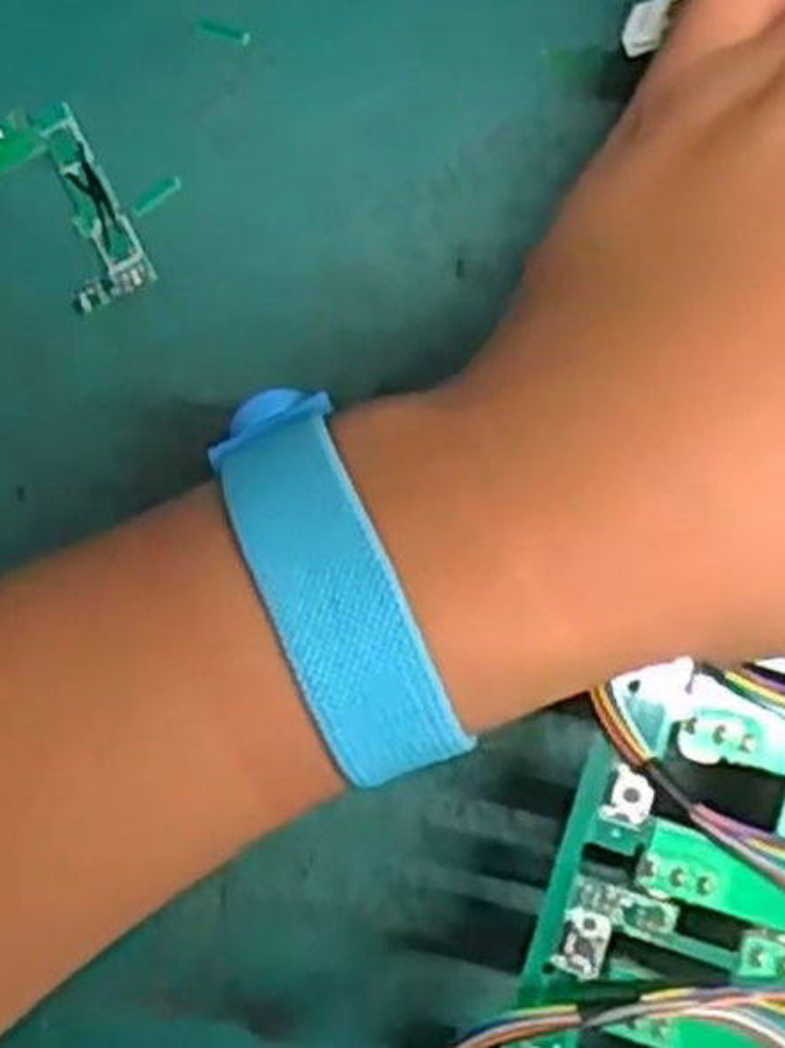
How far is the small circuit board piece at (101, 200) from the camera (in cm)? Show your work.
Endpoints: (40, 115), (126, 295)
Actual size: about 4.3 cm
Apparent size = sqrt((126 - 40)^2 + (295 - 115)^2) = 199 px
Focal length: about 1370 px
Depth = focal length * actual size / apparent size = 1370 * 4.3 / 199 = 29.6 cm
